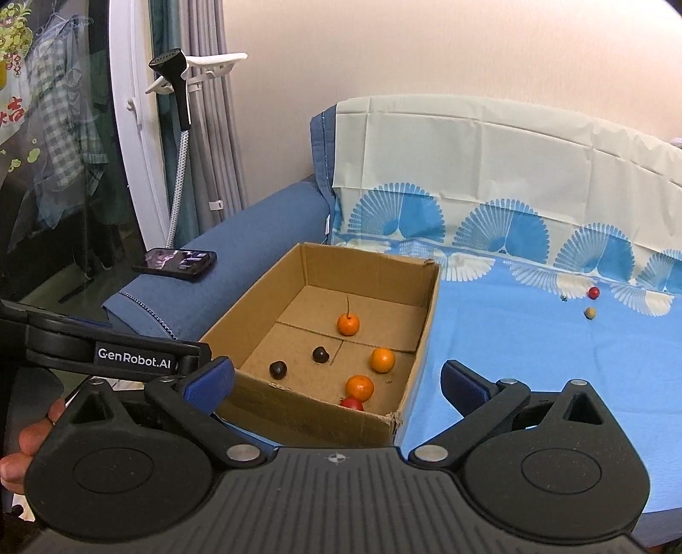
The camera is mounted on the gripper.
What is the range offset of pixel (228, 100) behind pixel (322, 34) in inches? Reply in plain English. Depth difference is 8.5 in.
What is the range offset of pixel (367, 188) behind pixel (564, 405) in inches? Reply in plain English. Depth difference is 30.5 in.
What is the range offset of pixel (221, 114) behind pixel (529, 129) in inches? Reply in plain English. Depth difference is 14.7 in.
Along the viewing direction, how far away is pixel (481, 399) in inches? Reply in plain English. 3.7 in from the camera.
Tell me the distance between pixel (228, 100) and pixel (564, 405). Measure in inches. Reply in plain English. I get 51.6 in.
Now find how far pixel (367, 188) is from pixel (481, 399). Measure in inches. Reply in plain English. My estimate is 31.9 in.
